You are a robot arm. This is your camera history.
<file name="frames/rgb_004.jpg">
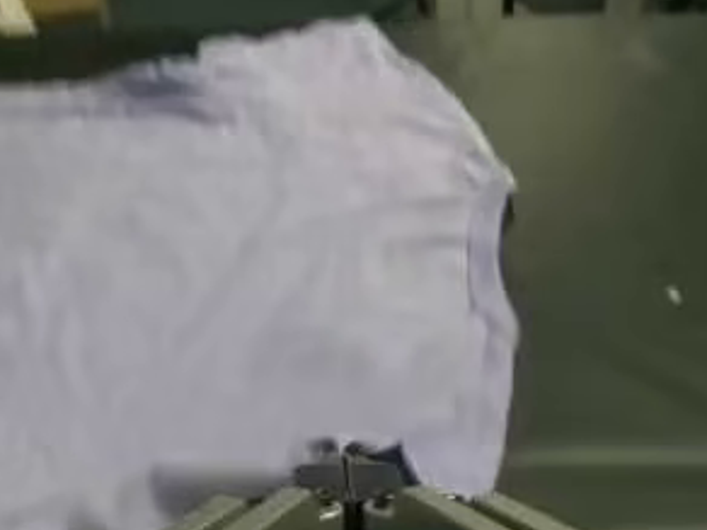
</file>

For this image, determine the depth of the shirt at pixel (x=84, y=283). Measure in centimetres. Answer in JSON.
{"answer_cm": 43}
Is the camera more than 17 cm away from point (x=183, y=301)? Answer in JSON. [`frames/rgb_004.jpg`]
{"answer": true}
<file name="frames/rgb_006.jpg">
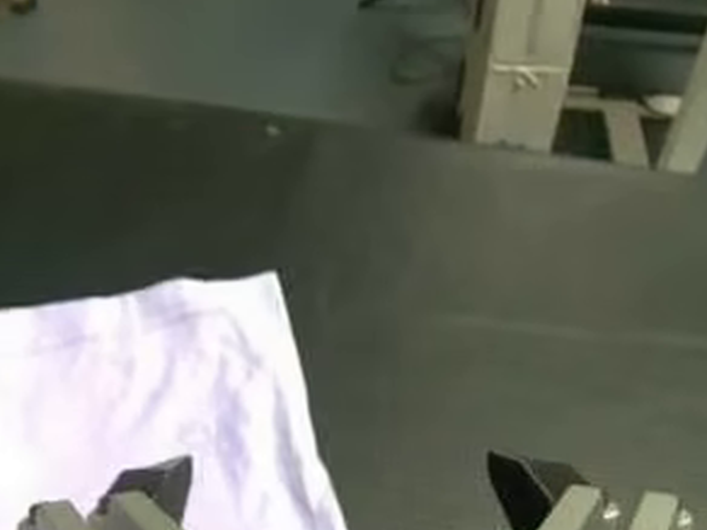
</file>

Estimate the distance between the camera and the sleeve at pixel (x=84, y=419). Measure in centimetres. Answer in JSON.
{"answer_cm": 27}
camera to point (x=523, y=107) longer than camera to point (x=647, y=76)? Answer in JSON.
{"answer": false}
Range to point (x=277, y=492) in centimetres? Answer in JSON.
{"answer_cm": 25}
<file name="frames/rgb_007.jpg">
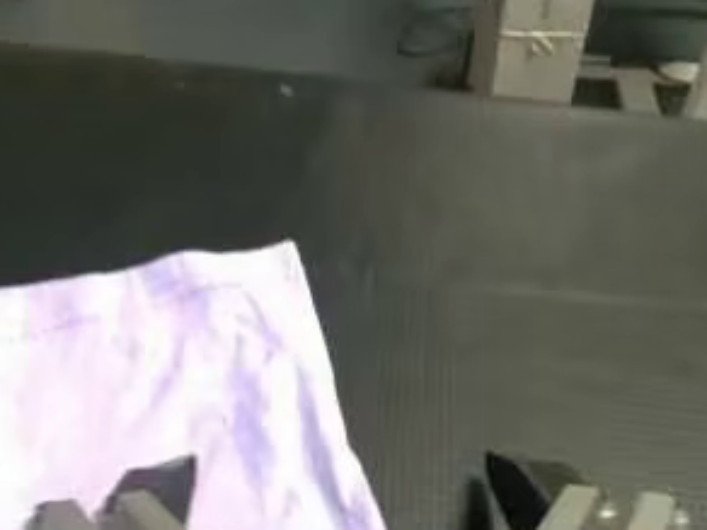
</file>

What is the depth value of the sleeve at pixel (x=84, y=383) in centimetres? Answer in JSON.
{"answer_cm": 25}
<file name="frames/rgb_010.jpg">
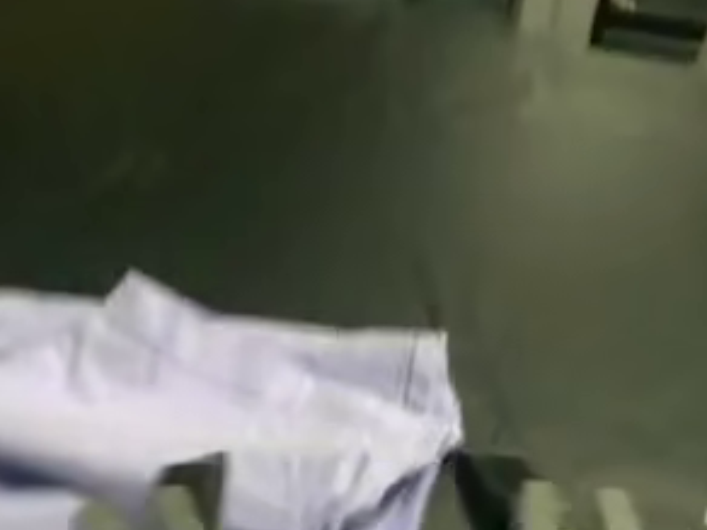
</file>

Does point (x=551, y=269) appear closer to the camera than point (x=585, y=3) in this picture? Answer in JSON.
{"answer": true}
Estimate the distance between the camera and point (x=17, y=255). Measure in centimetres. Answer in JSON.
{"answer_cm": 38}
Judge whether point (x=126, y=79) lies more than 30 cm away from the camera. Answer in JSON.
{"answer": true}
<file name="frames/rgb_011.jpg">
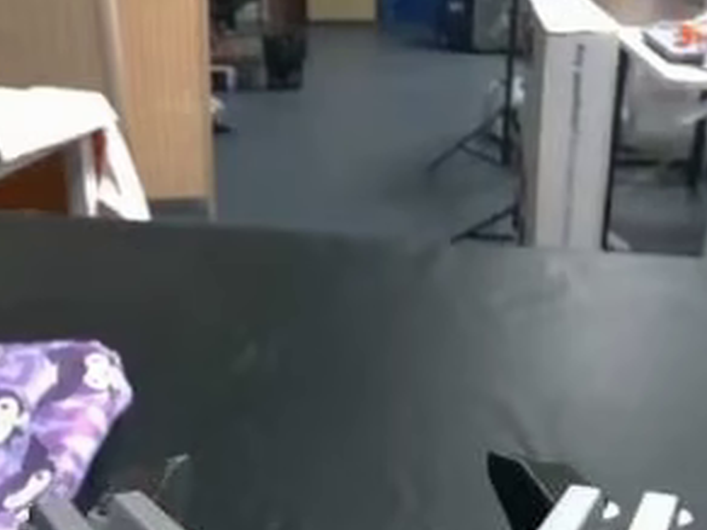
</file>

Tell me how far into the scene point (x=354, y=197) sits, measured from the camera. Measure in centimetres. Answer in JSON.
{"answer_cm": 321}
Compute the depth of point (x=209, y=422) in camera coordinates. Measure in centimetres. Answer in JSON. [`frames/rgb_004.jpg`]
{"answer_cm": 35}
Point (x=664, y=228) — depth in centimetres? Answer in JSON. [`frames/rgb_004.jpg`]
{"answer_cm": 45}
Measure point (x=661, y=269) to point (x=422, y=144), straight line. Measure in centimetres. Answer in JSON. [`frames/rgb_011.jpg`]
{"answer_cm": 328}
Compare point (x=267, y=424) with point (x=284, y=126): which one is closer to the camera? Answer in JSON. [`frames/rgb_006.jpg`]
{"answer": "point (x=267, y=424)"}
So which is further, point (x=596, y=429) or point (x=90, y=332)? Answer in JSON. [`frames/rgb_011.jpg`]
{"answer": "point (x=90, y=332)"}
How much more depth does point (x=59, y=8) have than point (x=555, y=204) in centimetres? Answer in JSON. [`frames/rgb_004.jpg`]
{"answer_cm": 223}
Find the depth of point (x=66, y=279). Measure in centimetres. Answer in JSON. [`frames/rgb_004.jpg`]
{"answer_cm": 44}
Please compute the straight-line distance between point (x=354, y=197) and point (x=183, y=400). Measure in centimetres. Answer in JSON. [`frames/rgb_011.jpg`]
{"answer_cm": 274}
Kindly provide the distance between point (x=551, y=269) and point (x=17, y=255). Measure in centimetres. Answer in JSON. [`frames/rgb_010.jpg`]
{"answer_cm": 26}
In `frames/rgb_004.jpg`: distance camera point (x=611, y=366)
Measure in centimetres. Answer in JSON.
{"answer_cm": 37}
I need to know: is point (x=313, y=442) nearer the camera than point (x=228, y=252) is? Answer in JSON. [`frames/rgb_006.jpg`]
{"answer": true}
